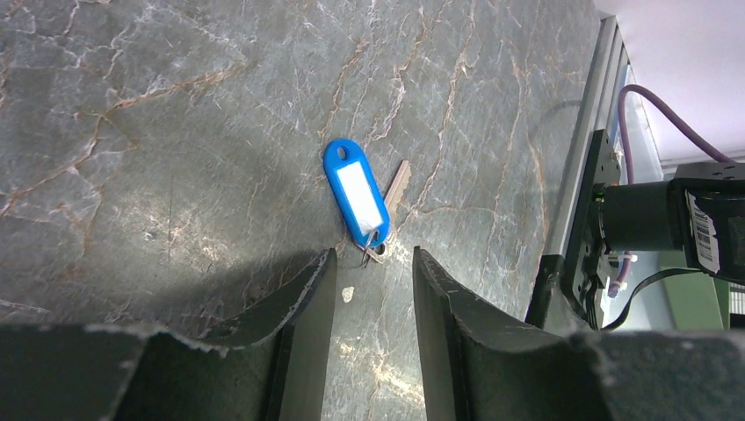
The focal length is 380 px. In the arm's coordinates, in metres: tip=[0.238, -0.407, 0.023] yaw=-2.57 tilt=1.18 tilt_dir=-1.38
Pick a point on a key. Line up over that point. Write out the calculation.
Key: at (356, 195)
Where the gripper would land: (349, 259)
Offset right in the image: about -0.001 m
Offset up in the image: about 0.027 m
Image right, in the arm's axes = (cos(yaw), sin(yaw)) = (cos(-2.57), sin(-2.57)) = (-0.841, -0.541)
Image up, in the arm's axes = (-sin(yaw), cos(yaw)) = (0.541, -0.841)
Move = offset right * image right + offset up * image up = -0.001 * (-0.841, -0.541) + 0.027 * (0.541, -0.841) = (0.015, -0.022) m
Goal = tip + move = (0.238, -0.407) + (0.015, -0.022) = (0.253, -0.429) m
Length of the move = sqrt(0.015^2 + (-0.022)^2) = 0.027 m
Lined up to begin with (within 0.02 m)? 0.027 >= 0.02, so no
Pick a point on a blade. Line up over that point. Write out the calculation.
Blade: at (398, 182)
Where the gripper would land: (349, 259)
Offset right in the image: about 0.029 m
Offset up in the image: about 0.037 m
Image right, in the arm's axes = (cos(yaw), sin(yaw)) = (cos(-2.57), sin(-2.57)) = (-0.841, -0.541)
Image up, in the arm's axes = (-sin(yaw), cos(yaw)) = (0.541, -0.841)
Move = offset right * image right + offset up * image up = 0.029 * (-0.841, -0.541) + 0.037 * (0.541, -0.841) = (-0.004, -0.047) m
Goal = tip + move = (0.238, -0.407) + (-0.004, -0.047) = (0.234, -0.454) m
Length of the move = sqrt((-0.004)^2 + (-0.047)^2) = 0.047 m
Lined up to begin with (within 0.02 m)? 0.047 >= 0.02, so no
